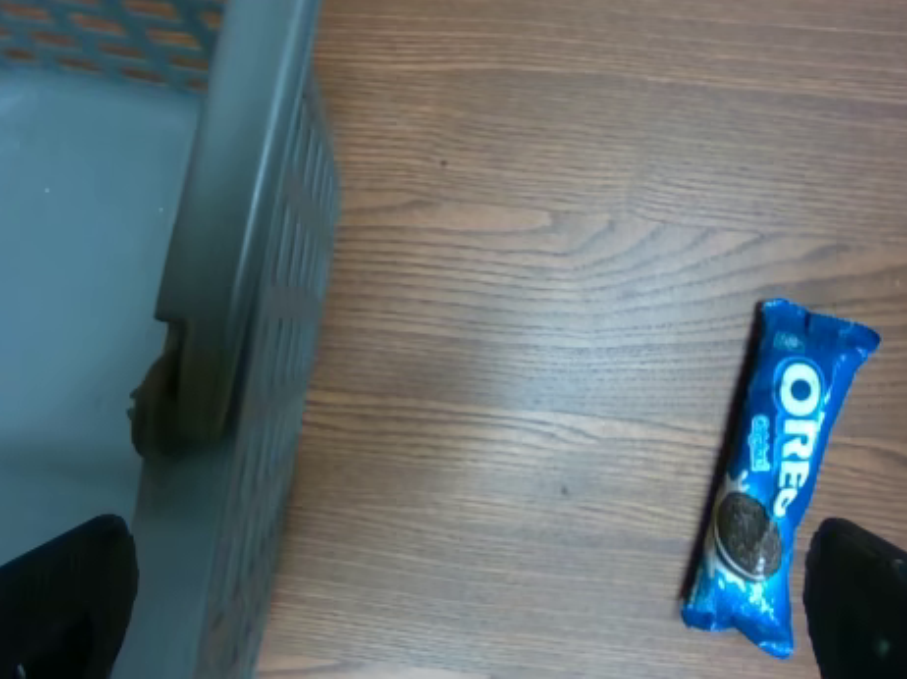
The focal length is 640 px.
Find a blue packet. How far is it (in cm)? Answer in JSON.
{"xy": [815, 348], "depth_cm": 36.4}
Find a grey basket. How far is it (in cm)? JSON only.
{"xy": [87, 177], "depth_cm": 38.7}
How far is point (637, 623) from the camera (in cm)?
39.2
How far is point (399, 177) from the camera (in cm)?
39.6
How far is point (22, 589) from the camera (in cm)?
7.2
